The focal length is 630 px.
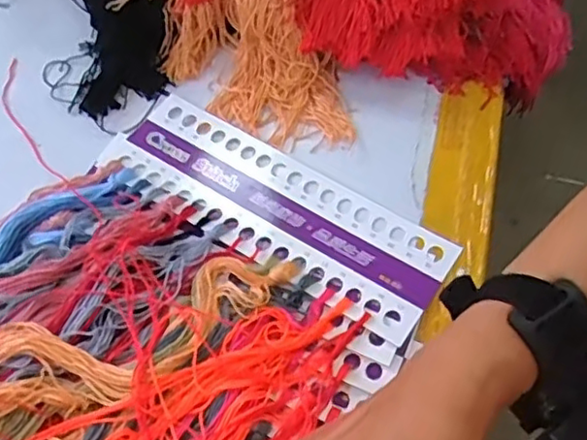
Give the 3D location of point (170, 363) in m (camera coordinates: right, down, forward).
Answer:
(-0.069, 0.080, 0.347)

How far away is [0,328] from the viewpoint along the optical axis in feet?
1.153

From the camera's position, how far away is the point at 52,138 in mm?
468

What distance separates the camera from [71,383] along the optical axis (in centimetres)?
34.4

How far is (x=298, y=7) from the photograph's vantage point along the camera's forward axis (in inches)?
18.62

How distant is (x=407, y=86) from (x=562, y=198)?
914 mm

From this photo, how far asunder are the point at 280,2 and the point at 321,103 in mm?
79

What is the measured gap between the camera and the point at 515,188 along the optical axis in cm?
127.9

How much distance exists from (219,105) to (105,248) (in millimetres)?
151

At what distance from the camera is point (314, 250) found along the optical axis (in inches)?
16.11

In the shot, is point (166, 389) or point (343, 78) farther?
point (343, 78)

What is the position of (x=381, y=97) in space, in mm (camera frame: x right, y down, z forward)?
(67, -93, 490)

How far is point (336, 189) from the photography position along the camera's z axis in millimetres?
438

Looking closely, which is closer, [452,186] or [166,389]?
[166,389]

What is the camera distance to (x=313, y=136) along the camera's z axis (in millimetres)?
468

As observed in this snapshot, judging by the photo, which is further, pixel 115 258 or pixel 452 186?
pixel 452 186

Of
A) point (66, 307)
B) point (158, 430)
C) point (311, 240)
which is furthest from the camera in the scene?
point (311, 240)

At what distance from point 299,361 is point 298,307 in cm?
3.6

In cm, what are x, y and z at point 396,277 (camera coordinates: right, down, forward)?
(6.4, 3.6, 40.1)

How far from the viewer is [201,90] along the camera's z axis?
0.492 meters

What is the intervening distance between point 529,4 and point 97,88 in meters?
0.336

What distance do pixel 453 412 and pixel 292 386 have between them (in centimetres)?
11.9

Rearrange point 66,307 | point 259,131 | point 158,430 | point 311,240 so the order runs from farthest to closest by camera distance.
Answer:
1. point 259,131
2. point 311,240
3. point 66,307
4. point 158,430
